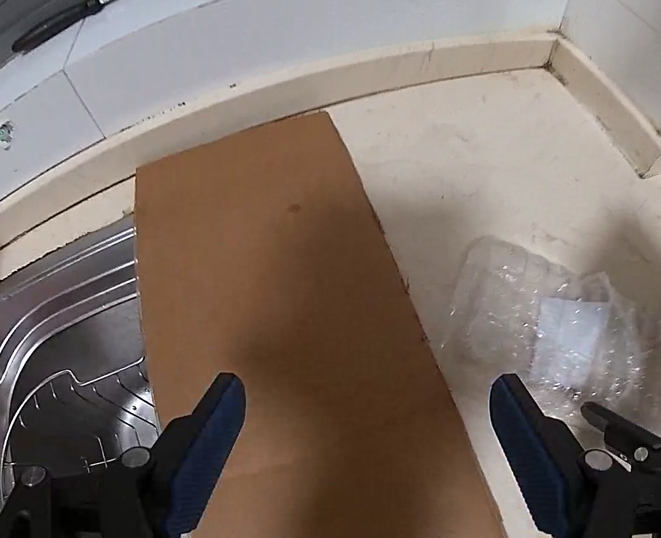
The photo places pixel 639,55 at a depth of 8.2 inches.
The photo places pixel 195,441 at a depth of 3.2 inches.
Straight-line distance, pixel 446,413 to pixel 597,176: 8.8 inches.
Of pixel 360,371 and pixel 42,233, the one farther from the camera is pixel 42,233.
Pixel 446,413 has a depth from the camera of 7.3 inches.
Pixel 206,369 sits 8.1 inches from the camera.
